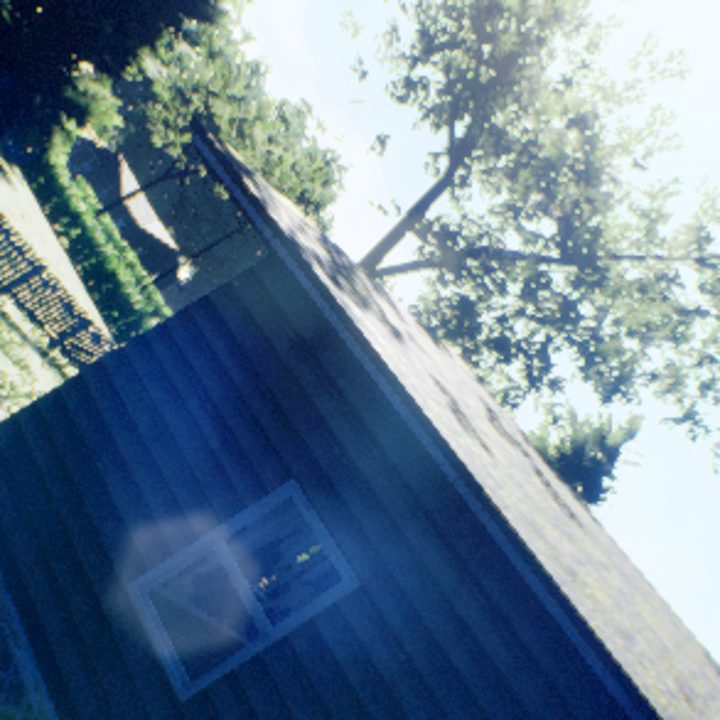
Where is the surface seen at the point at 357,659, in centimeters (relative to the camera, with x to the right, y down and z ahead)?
(-2, 219, 561)

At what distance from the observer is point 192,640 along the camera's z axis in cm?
1146

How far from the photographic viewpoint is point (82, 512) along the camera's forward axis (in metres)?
6.48

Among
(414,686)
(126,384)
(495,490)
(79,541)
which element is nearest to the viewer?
(495,490)

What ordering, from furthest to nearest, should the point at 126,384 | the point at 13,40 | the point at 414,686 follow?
the point at 13,40
the point at 126,384
the point at 414,686

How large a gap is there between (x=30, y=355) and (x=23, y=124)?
2273 centimetres

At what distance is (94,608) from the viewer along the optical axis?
6.06 m

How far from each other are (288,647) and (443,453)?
6.63 feet

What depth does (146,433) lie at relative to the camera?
6.76 metres

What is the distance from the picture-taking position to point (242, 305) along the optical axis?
23.8 feet

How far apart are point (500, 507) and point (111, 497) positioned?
11.4ft

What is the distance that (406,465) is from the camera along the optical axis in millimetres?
6286

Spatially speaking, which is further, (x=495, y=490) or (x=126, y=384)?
(x=126, y=384)

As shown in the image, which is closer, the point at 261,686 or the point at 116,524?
the point at 261,686

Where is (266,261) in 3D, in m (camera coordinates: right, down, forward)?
(-0.89, -0.91, 7.47)

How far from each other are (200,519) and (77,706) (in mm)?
1676

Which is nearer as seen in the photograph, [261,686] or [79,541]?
[261,686]

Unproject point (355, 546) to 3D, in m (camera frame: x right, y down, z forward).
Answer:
(-0.04, 1.46, 6.02)

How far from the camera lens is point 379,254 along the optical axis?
23372 millimetres

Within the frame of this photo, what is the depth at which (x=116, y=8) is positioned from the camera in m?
37.0

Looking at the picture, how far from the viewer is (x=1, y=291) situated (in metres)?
17.9

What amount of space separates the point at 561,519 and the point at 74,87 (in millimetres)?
35122

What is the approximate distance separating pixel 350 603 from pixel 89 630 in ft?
6.86
